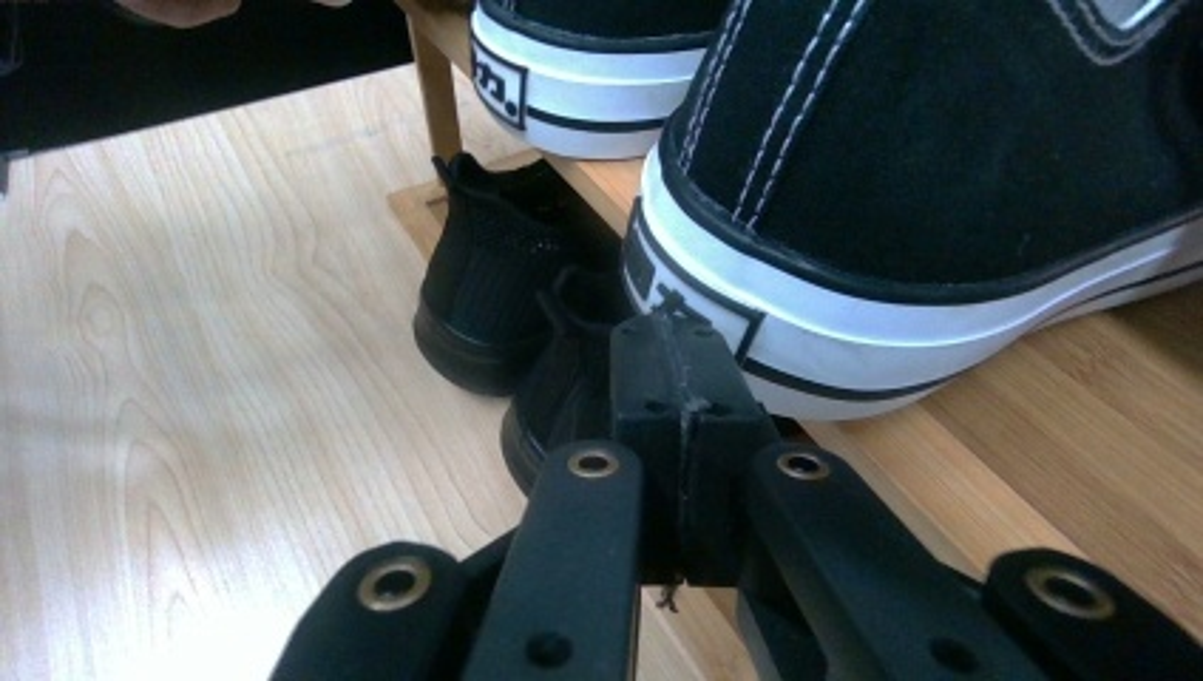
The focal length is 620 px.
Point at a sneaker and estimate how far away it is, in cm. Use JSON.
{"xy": [926, 163], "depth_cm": 10.7}
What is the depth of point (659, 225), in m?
0.128
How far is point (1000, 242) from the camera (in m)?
0.112
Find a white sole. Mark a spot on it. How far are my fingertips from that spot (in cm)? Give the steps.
Where the fingertips would meet: pixel (649, 375), depth ≈ 11.2 cm
White sole: pixel (585, 103), depth ≈ 15.8 cm
Forward = object depth − fingertip depth = 15.8 − 11.2 = 4.6 cm
Right of the fingertips ≈ -1.3 cm
Down from the fingertips ≈ -6.7 cm
Straight-line distance = √(forward² + right² + down²) = √(4.6² + (-1.3)² + (-6.7)²) = 8.2 cm
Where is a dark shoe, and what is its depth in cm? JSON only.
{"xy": [523, 228], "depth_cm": 26.4}
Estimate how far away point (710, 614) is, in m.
0.282
